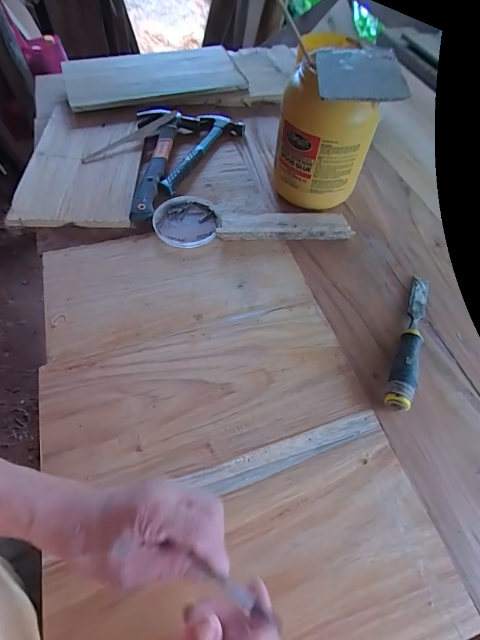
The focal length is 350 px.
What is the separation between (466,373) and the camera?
1.655 feet

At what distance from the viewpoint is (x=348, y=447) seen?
1.440ft

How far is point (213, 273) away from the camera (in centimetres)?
57.5

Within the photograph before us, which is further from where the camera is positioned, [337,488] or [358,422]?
[358,422]

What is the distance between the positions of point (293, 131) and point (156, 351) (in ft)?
1.348

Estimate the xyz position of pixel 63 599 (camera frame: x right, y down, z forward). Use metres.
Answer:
(-0.177, 0.280, 0.347)

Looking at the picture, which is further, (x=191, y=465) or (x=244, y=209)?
(x=244, y=209)

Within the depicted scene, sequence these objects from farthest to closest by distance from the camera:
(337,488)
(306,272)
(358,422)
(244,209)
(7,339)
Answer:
(7,339)
(244,209)
(306,272)
(358,422)
(337,488)

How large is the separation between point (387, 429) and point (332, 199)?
0.415 meters

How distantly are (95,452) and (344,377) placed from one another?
1.110ft

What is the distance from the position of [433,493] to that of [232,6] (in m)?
2.822

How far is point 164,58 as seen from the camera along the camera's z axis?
2.896ft

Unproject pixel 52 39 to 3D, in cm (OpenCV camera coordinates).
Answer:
(-71.3, -106.6, 131.8)

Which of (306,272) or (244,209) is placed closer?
(306,272)

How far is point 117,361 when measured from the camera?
486 mm

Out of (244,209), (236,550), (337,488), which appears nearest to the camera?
(236,550)

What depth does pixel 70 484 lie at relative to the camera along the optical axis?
312mm

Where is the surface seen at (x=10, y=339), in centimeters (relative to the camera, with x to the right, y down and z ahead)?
(-90.3, 7.5, 136.7)

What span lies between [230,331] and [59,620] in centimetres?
36.9

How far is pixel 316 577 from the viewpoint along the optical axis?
0.366 m

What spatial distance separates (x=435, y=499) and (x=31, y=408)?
1.307 m

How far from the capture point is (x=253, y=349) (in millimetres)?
506

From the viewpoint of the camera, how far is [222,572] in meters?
0.276
